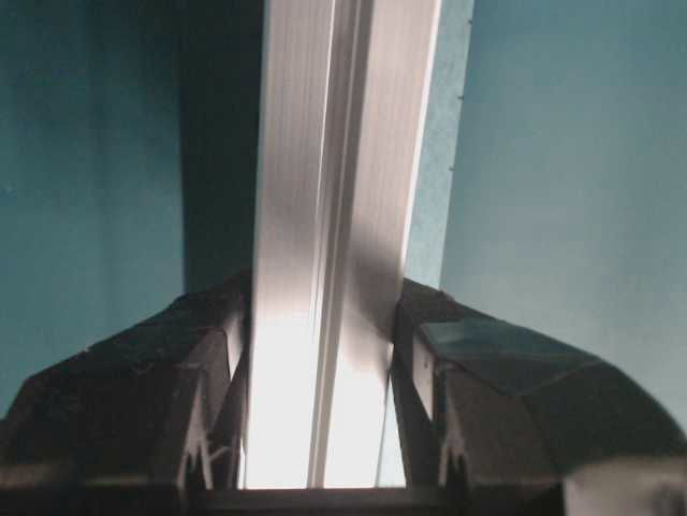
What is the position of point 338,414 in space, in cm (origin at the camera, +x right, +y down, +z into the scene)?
(0.2, 3.4, 14.2)

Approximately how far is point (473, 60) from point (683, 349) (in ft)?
0.38

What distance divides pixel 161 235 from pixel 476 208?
0.308ft

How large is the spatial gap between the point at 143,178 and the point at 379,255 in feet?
0.29

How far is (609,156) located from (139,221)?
0.455ft

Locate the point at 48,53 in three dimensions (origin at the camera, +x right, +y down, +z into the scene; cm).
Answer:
(-7.5, -5.2, 18.0)

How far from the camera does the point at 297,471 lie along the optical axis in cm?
14.6

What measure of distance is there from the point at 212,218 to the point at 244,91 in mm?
38

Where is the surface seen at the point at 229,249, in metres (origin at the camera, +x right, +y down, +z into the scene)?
(-0.030, 0.000, 0.202)

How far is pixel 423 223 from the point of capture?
0.678 ft

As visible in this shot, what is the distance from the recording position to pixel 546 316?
0.714 feet

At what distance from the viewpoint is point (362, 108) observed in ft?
0.42

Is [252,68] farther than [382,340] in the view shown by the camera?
Yes

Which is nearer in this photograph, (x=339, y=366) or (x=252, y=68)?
(x=339, y=366)

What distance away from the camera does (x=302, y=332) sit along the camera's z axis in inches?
5.49

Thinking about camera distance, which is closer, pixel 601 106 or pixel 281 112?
pixel 281 112

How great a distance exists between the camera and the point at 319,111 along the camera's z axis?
129 millimetres

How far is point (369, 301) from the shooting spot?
137 mm

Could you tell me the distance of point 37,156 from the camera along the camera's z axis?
18.9 centimetres

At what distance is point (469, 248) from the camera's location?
0.690 feet

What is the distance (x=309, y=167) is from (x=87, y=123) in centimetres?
8.5
